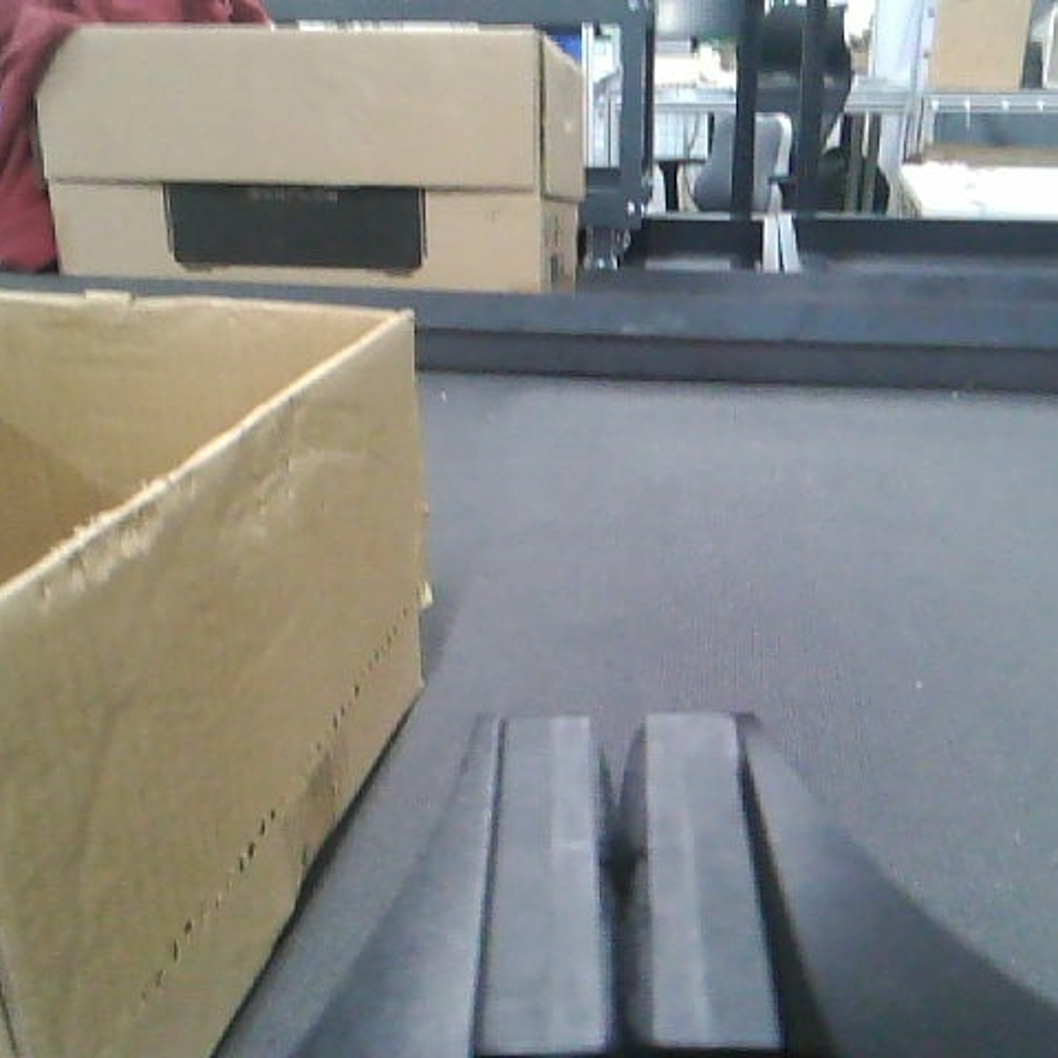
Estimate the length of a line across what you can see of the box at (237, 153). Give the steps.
Real size ~ 48.2 cm
Edge pixels: (42, 149), (581, 161)
Apparent size = sqrt((581 - 42)**2 + (161 - 149)**2) = 539 px
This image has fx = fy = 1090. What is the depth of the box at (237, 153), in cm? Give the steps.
Distance from the camera = focal length * real size / apparent size = 1090 * 48.2 / 539 = 97.5 cm
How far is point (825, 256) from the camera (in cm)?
168.8
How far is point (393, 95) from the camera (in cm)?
90.8
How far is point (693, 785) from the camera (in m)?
0.097
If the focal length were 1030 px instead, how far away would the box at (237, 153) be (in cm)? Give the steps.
Distance from the camera = focal length * real size / apparent size = 1030 * 48.2 / 539 = 92.1 cm
